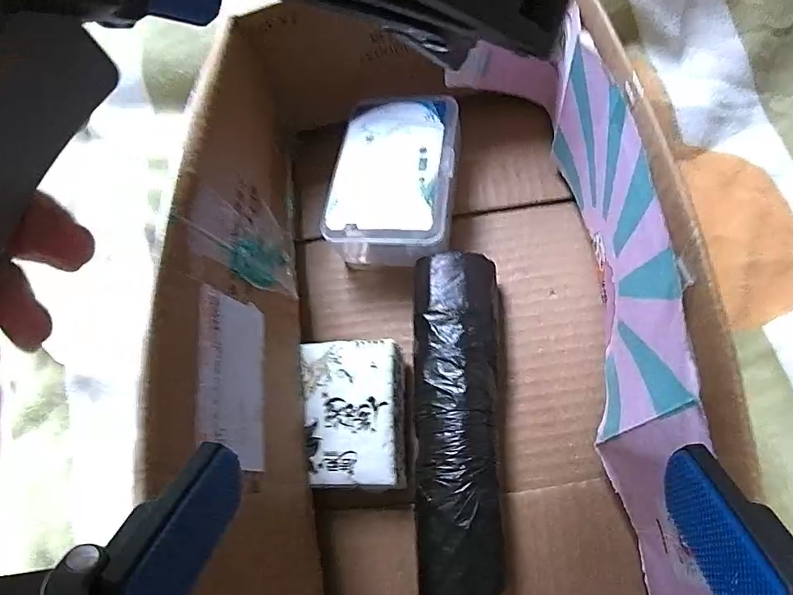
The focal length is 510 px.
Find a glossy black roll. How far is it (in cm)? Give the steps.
Pixel: (458, 427)
Endpoints: (415, 426), (497, 424)
Span in the image = √((497 − 415)² + (426 − 424)²) = 82 px
True span ≈ 3.3 cm
Depth = focal length × true span / span in the image = 510 × 3.3 / 82 = 20.5 cm
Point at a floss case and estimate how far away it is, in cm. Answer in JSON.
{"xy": [390, 181], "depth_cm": 23.1}
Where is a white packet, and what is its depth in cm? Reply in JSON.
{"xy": [355, 423], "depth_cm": 20.1}
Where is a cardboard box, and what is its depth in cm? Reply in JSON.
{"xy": [622, 567], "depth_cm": 18.1}
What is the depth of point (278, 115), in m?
0.258
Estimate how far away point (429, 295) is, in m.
0.222
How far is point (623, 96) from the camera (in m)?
0.160
